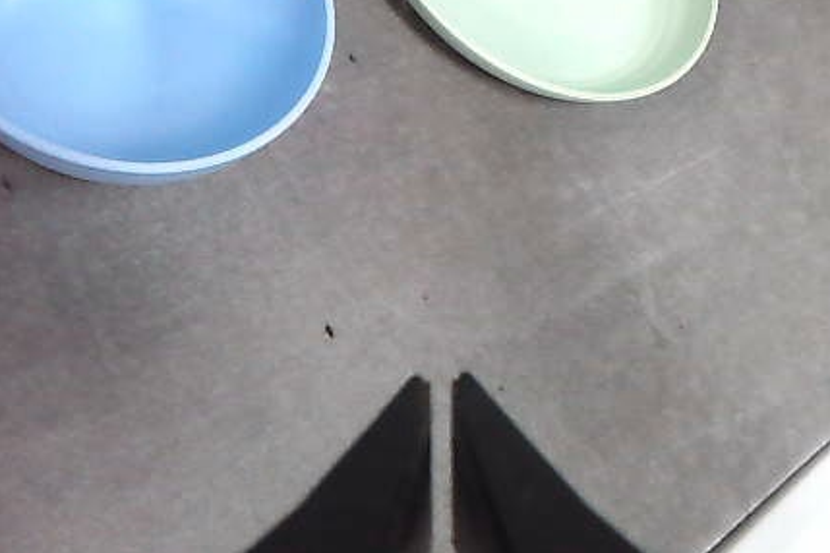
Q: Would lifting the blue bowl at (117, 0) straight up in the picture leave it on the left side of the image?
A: yes
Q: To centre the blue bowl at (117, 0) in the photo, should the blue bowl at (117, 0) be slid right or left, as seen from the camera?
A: right
